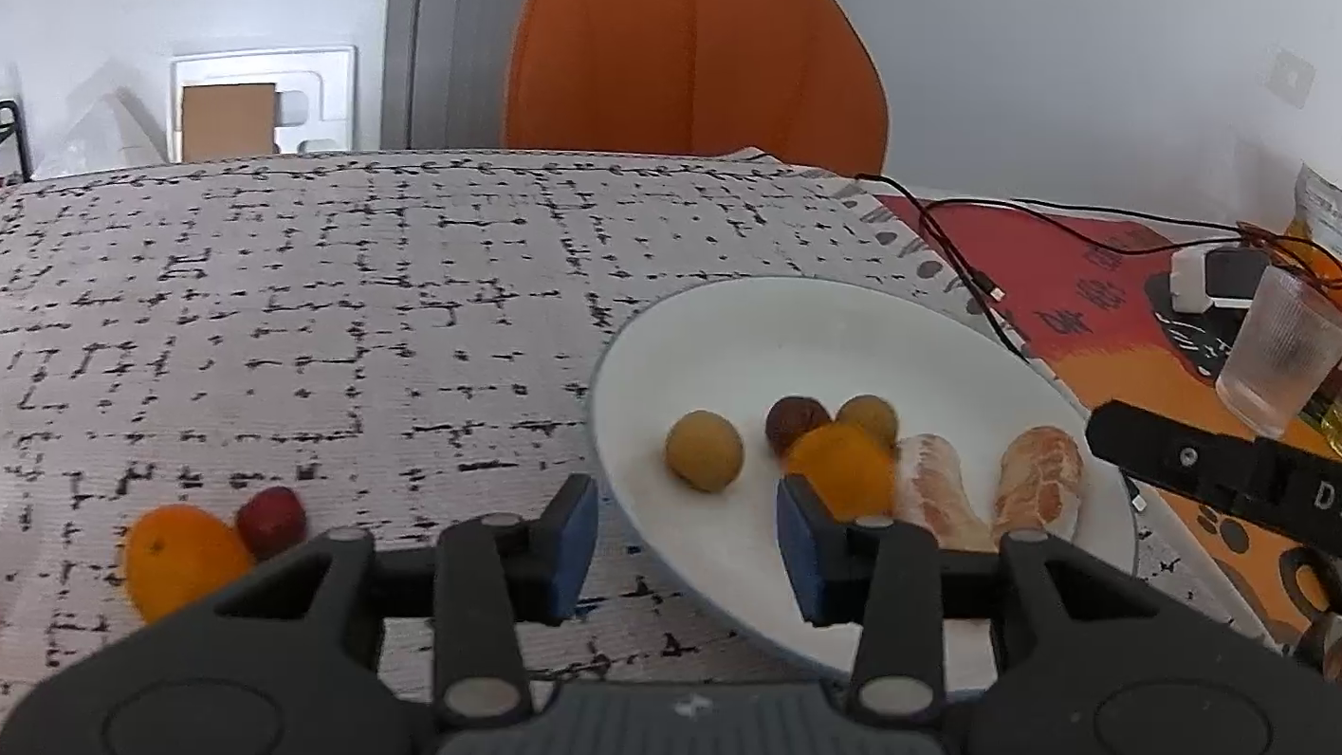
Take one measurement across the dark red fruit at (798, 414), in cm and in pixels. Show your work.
Actual span ≈ 2.3 cm
Opposite edges: (767, 439), (817, 400)
Apparent span = √((817 − 767)² + (439 − 400)²) = 63 px
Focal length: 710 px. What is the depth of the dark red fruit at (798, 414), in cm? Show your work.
Depth = focal length × actual span ÷ apparent span = 710 × 2.3 ÷ 63 = 25.9 cm
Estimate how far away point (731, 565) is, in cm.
21.7
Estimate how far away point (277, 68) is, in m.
1.326
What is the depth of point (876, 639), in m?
0.070
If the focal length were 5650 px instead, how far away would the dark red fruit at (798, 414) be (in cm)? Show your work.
Depth = focal length × actual span ÷ apparent span = 5650 × 2.3 ÷ 63 = 206.3 cm
